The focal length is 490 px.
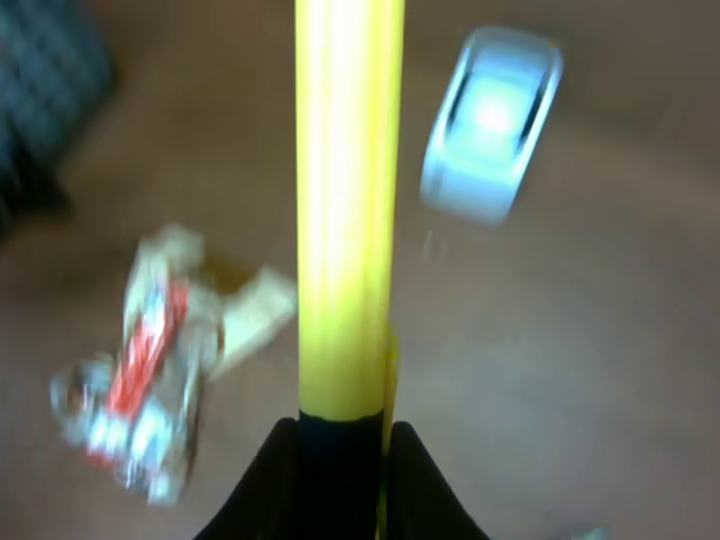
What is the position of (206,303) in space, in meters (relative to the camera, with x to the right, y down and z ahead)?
(-0.146, 0.032, 0.459)

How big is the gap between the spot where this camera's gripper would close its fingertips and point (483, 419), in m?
0.364

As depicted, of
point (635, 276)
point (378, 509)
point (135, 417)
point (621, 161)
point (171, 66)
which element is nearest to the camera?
point (378, 509)

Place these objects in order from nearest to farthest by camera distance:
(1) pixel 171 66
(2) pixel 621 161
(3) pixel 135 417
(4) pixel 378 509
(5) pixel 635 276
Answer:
(4) pixel 378 509 < (3) pixel 135 417 < (5) pixel 635 276 < (2) pixel 621 161 < (1) pixel 171 66

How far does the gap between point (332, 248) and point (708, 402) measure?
47.3 centimetres

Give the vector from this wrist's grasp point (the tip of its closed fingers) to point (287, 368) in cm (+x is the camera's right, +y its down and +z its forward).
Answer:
(-6.7, 5.9, 36.7)

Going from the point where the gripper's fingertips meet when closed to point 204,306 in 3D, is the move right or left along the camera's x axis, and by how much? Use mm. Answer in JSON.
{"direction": "left", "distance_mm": 144}

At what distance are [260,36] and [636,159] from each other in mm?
474

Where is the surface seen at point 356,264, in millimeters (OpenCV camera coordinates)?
(-1, -1, 70)

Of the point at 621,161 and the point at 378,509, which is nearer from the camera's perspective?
the point at 378,509

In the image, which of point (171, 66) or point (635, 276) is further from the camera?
point (171, 66)

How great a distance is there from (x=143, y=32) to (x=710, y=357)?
0.758 metres

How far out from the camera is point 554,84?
46.2 centimetres

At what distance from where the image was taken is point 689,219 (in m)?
0.476

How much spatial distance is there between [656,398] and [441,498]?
0.443 meters

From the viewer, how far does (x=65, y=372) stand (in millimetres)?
481

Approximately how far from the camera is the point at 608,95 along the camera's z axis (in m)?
0.466

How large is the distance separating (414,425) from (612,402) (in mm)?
172

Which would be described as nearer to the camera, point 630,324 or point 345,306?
point 345,306

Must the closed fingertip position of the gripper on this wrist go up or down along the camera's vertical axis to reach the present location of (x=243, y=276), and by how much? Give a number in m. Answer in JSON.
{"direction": "up", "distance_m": 0.028}

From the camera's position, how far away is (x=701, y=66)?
0.423 meters

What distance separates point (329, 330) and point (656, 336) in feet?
1.510

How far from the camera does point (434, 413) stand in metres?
0.434

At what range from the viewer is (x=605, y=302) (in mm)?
456

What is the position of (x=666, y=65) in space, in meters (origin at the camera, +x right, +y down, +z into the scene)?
(0.273, -0.183, 0.433)

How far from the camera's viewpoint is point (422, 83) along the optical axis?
56.9 centimetres

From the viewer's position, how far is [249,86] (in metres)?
0.598
